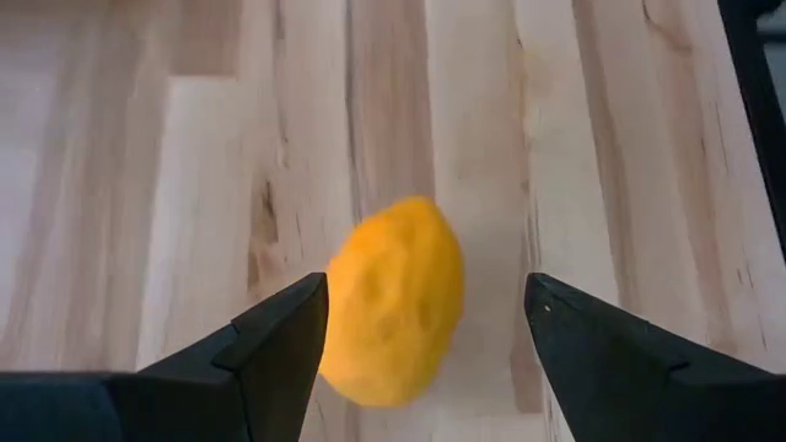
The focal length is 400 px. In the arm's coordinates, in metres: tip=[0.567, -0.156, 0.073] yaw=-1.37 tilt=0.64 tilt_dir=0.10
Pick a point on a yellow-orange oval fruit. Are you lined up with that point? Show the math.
Yellow-orange oval fruit: at (393, 301)
Where the gripper would land if it went straight down: (421, 302)
Error right in the image ≈ -0.009 m
Error up in the image ≈ 0.001 m
Image right, in the arm's axes = (cos(yaw), sin(yaw)) = (cos(-1.37), sin(-1.37)) = (0.199, -0.980)
Image up, in the arm's axes = (-sin(yaw), cos(yaw)) = (0.980, 0.199)
Move = error right × image right + error up × image up = -0.009 × (0.199, -0.980) + 0.001 × (0.980, 0.199) = (-0.001, 0.009) m
Target = tip + move = (0.567, -0.156) + (-0.001, 0.009) = (0.566, -0.147) m
Distance to move = √((-0.001)² + 0.009²) = 0.009 m
Lined up (within 0.02 m)? 0.009 < 0.02, so yes
